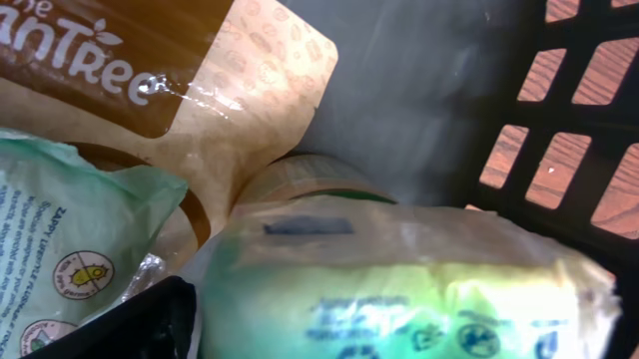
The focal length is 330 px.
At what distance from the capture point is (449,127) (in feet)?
0.480

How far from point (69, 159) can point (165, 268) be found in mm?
48

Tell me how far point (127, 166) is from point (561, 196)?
0.455 ft

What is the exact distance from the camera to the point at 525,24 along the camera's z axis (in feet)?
0.429

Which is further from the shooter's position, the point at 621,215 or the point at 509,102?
the point at 509,102

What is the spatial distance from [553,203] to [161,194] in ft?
0.407

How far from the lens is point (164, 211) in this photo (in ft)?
0.300

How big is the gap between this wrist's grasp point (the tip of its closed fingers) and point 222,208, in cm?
4.9

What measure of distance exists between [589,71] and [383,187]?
3.29 inches

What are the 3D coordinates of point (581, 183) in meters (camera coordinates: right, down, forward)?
(0.083, 0.001, 0.102)

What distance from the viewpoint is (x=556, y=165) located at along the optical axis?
4.36 inches

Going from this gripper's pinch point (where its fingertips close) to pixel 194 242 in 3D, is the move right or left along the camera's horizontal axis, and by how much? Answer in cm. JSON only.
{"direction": "left", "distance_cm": 4.5}

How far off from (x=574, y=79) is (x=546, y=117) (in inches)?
0.58

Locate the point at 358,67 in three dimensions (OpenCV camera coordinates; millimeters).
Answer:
(16, -47, 135)

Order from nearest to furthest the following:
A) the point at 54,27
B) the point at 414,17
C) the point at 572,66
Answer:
the point at 54,27, the point at 572,66, the point at 414,17

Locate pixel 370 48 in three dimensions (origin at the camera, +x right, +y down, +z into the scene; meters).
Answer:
(0.021, -0.055, 0.135)

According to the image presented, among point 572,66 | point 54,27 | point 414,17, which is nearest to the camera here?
point 54,27

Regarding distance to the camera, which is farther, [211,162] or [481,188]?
[481,188]

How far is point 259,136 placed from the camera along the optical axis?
0.385ft

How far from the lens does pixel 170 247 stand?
110 mm

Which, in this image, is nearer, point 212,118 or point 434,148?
point 212,118

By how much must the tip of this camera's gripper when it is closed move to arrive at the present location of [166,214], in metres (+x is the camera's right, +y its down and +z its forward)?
(-0.043, -0.024, -0.003)

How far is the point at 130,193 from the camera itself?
0.280ft

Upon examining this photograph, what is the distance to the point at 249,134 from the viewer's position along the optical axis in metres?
0.115

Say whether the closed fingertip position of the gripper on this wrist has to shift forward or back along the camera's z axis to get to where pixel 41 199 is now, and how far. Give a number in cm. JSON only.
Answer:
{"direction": "back", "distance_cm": 1.8}

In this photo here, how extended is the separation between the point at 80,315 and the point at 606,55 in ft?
0.570

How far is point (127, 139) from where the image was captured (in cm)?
9.7
